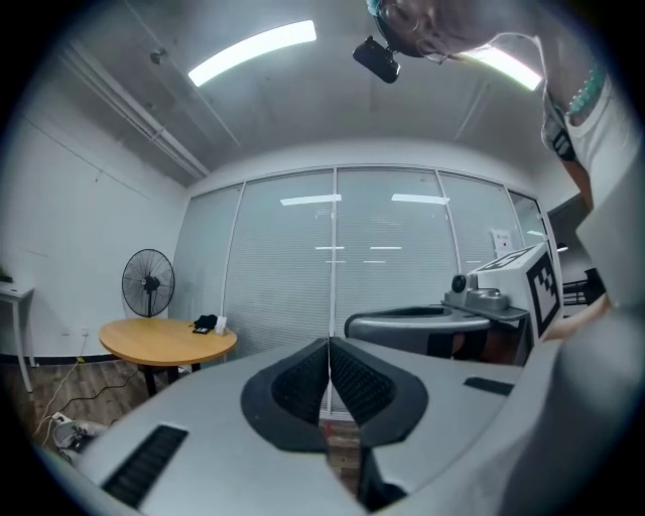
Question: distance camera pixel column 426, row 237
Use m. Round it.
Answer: Depth: 1.1 m.

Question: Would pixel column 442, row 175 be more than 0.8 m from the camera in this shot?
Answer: yes

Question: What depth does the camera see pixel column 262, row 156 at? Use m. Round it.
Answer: Close to 1.6 m.

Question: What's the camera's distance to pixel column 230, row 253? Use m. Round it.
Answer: 1.4 m, roughly.

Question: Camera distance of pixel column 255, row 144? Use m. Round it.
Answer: Pixel column 255, row 144 sits about 1.7 m away.

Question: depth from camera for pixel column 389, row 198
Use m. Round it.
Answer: About 1.3 m from the camera.

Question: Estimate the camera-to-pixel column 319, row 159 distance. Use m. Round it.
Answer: Pixel column 319, row 159 sits about 1.5 m away.

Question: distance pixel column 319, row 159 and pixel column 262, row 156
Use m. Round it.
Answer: Looks like 0.8 m.

